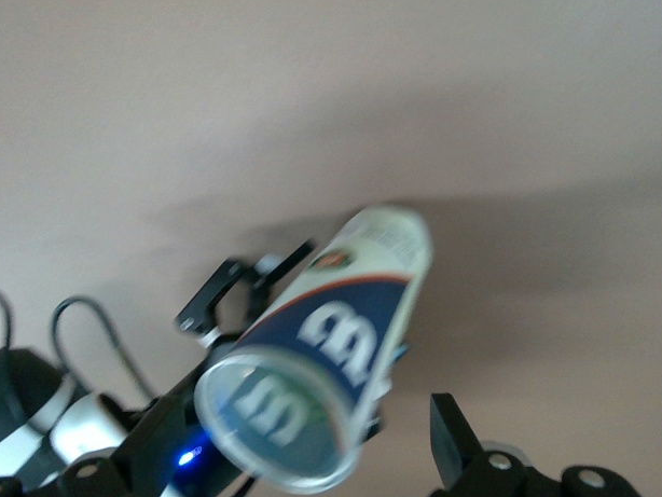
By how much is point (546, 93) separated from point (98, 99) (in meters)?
0.392

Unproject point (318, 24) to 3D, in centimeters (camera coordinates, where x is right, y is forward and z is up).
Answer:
(-0.9, 30.2, 16.3)

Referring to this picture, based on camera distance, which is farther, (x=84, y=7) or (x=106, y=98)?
(x=106, y=98)

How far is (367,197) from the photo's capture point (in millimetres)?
344

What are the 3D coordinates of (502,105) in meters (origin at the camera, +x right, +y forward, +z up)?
(0.117, 0.280, 0.097)

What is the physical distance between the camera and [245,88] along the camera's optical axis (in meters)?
0.343

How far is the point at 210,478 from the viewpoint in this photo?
23.4cm

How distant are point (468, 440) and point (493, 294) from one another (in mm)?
244

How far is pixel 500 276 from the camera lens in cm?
33.1

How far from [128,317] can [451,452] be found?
1.660 ft

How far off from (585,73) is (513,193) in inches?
3.40

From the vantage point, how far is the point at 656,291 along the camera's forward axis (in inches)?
11.59

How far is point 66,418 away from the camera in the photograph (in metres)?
0.235

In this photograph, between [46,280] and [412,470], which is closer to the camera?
[412,470]

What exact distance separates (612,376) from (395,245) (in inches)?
8.91

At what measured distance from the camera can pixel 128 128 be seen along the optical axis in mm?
405

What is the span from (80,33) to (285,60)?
20.8 cm

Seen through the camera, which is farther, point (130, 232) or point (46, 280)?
point (46, 280)

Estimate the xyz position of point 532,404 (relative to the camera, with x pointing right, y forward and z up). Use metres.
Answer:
(0.181, 0.371, -0.141)

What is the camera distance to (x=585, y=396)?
0.349 meters

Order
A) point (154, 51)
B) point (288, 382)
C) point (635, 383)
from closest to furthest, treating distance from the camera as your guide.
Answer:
point (288, 382), point (635, 383), point (154, 51)

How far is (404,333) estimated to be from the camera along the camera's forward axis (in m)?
0.387

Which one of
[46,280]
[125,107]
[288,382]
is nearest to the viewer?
[288,382]
